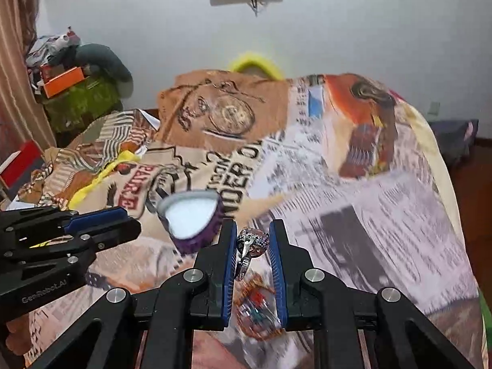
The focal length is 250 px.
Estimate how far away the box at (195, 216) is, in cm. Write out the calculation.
Physical size ≈ 9.0 cm
Endpoints: (168, 232), (222, 201)
Size in the image = √((222 - 168)² + (232 - 201)²) = 62 px
Depth = focal length · physical size / size in the image = 250 · 9.0 / 62 = 36.3 cm
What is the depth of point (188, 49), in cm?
140.8
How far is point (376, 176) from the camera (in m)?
0.40
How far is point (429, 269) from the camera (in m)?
0.22
